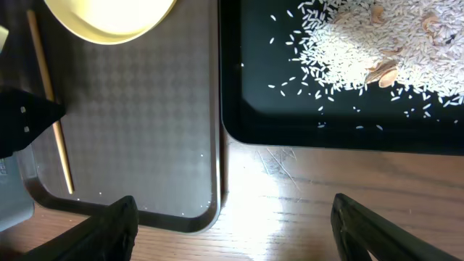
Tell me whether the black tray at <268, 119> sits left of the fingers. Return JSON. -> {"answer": false}
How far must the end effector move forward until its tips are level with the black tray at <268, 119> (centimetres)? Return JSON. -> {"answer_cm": 15.3}
